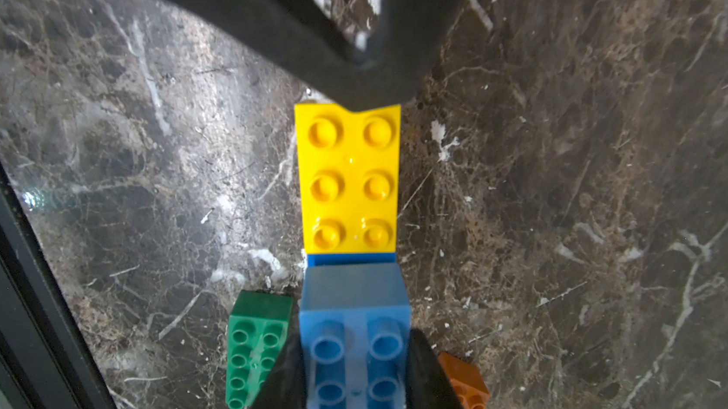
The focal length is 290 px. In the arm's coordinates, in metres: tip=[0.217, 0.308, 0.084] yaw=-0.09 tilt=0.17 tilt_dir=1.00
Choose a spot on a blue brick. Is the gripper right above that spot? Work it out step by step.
Blue brick: at (317, 260)
Going straight down, the gripper lands at: (356, 349)
Offset right in the image ≈ -0.013 m
Offset up in the image ≈ 0.022 m
Image right, in the arm's axes = (cos(yaw), sin(yaw)) = (cos(-0.09), sin(-0.09)) = (0.996, -0.090)
Image up, in the arm's axes = (-sin(yaw), cos(yaw)) = (0.090, 0.996)
Move = offset right × image right + offset up × image up = -0.013 × (0.996, -0.090) + 0.022 × (0.090, 0.996) = (-0.011, 0.023) m
Target = tip + move = (0.217, 0.308) + (-0.011, 0.023) = (0.206, 0.331) m
Length of the move = √((-0.011)² + 0.023²) = 0.025 m
Lined up (within 0.02 m)? 0.025 ≥ 0.02, so no
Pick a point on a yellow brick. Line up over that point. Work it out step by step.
Yellow brick: at (349, 144)
Going straight down, the gripper lands at: (356, 349)
Offset right in the image ≈ -0.001 m
Offset up in the image ≈ 0.060 m
Image right, in the arm's axes = (cos(yaw), sin(yaw)) = (cos(-0.09), sin(-0.09)) = (0.996, -0.090)
Image up, in the arm's axes = (-sin(yaw), cos(yaw)) = (0.090, 0.996)
Move = offset right × image right + offset up × image up = -0.001 × (0.996, -0.090) + 0.060 × (0.090, 0.996) = (0.004, 0.060) m
Target = tip + move = (0.217, 0.308) + (0.004, 0.060) = (0.221, 0.368) m
Length of the move = √(0.004² + 0.060²) = 0.060 m
Lined up to begin with (within 0.02 m)? 0.060 ≥ 0.02, so no
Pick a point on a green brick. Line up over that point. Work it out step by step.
Green brick: at (259, 319)
Going straight down, the gripper lands at: (356, 349)
Offset right in the image ≈ -0.048 m
Offset up in the image ≈ -0.036 m (measured parallel to the ground, though from here the point appears above the landing spot)
Image right, in the arm's axes = (cos(yaw), sin(yaw)) = (cos(-0.09), sin(-0.09)) = (0.996, -0.090)
Image up, in the arm's axes = (-sin(yaw), cos(yaw)) = (0.090, 0.996)
Move = offset right × image right + offset up × image up = -0.048 × (0.996, -0.090) + (-0.036) × (0.090, 0.996) = (-0.051, -0.032) m
Target = tip + move = (0.217, 0.308) + (-0.051, -0.032) = (0.166, 0.276) m
Length of the move = √((-0.051)² + (-0.032)²) = 0.060 m
Lined up to begin with (within 0.02 m)? 0.060 ≥ 0.02, so no
